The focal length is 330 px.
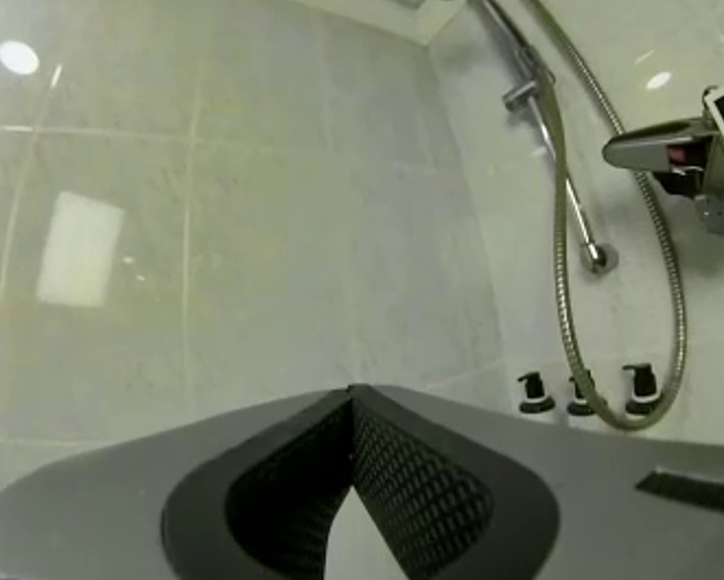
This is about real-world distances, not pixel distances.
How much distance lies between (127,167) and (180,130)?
0.098 metres

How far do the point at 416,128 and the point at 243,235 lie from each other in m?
0.449

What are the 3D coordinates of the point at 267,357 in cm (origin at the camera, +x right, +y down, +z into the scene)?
(-12.4, 9.3, 43.8)

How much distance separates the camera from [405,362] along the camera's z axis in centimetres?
54.2

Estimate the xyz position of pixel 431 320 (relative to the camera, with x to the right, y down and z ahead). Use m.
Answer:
(0.122, 0.055, 0.582)

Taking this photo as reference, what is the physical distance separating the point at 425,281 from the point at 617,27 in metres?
0.552

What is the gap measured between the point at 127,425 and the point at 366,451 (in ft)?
1.247

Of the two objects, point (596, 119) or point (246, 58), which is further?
point (246, 58)

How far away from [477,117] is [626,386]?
0.596 meters

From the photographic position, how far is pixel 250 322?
1.420 feet

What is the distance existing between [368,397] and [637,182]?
1.771 ft

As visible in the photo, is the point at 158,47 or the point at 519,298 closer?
the point at 158,47

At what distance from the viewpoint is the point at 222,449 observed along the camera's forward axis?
2.99 inches

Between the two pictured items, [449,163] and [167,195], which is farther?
[449,163]

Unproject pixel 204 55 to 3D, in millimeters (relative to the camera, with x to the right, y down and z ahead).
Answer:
(-275, -393, 439)

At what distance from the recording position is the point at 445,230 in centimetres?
63.6

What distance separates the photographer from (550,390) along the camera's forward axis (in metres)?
0.574

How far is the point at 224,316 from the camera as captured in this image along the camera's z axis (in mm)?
418

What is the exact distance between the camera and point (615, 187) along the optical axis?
1.414 ft

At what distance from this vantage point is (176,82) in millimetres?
413

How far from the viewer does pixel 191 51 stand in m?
0.428
